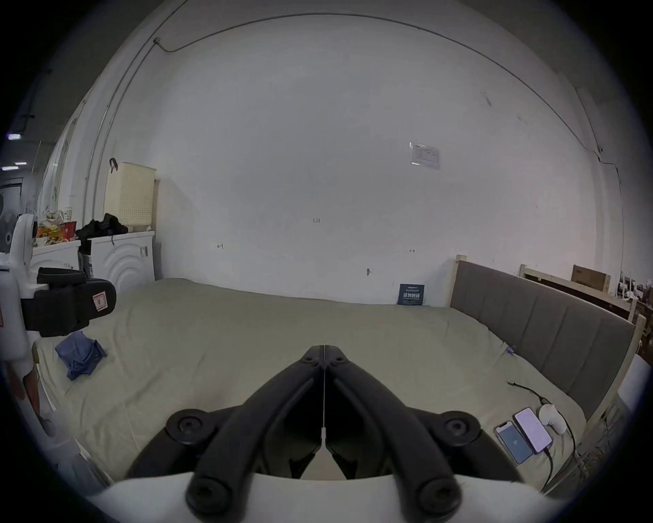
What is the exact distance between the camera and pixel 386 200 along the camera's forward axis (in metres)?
1.093

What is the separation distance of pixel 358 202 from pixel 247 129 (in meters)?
0.910

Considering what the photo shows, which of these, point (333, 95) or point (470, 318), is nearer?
point (470, 318)

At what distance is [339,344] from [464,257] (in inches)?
38.98

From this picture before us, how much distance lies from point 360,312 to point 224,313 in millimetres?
669

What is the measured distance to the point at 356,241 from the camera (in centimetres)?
113.8

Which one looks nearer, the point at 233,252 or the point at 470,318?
the point at 470,318

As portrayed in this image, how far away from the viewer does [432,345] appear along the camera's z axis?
0.635 meters

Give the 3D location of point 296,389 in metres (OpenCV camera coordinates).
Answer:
(-0.012, 0.051, 0.067)

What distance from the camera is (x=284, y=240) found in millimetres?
1151

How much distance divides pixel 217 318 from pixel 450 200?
1482 millimetres

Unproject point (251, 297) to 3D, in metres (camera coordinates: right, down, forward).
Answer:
(-0.433, 0.203, 1.057)

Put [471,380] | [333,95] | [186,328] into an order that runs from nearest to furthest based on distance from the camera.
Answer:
1. [471,380]
2. [186,328]
3. [333,95]

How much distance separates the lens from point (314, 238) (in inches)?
45.02

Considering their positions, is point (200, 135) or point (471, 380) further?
point (200, 135)

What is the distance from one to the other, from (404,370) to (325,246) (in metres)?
0.806

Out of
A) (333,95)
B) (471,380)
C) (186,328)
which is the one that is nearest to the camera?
(471,380)

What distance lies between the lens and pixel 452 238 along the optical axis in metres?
1.104

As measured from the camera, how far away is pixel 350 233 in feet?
3.712

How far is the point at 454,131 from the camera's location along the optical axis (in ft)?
3.204

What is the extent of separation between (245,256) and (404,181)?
1.111 m

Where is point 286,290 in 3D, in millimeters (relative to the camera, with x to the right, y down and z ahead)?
(-255, 178, 1195)

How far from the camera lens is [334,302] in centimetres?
110.5
